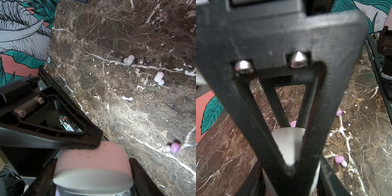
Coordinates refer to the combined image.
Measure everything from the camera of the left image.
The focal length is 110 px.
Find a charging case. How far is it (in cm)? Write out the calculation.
Position in the image: (92, 157)
Endpoints: (53, 178), (129, 164)
Span in the image = sqrt((129 - 53)**2 + (178 - 164)**2) = 77 px
Real span ~ 5.5 cm
Depth = focal length * real span / span in the image = 110 * 5.5 / 77 = 7.9 cm
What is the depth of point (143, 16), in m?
0.258
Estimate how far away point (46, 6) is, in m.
0.498
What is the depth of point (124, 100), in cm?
30.6
